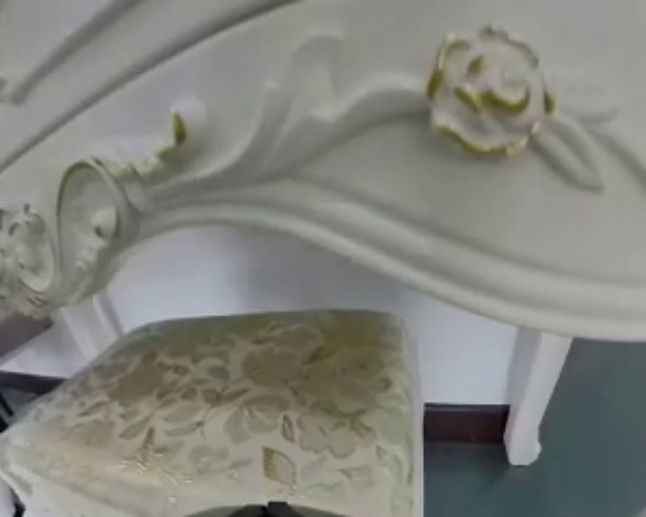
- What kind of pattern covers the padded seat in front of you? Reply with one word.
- Floral
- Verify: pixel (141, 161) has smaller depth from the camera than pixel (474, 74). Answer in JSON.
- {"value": false}
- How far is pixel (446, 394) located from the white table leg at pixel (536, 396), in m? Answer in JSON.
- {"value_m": 0.181}
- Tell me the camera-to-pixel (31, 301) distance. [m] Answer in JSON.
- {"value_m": 0.150}
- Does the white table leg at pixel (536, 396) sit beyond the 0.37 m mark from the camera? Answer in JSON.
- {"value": true}
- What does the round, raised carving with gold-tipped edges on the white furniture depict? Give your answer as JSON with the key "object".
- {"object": "rose"}
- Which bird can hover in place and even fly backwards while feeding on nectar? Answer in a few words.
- The hummingbird
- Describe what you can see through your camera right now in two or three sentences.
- I'm looking down at an ornate white piece of furniture with a curved edge and carved decorations touched with gold. Beneath it is a cream and tan upholstered seat. Behind them are a pale wall with a dark baseboard and a dark greenish floor.
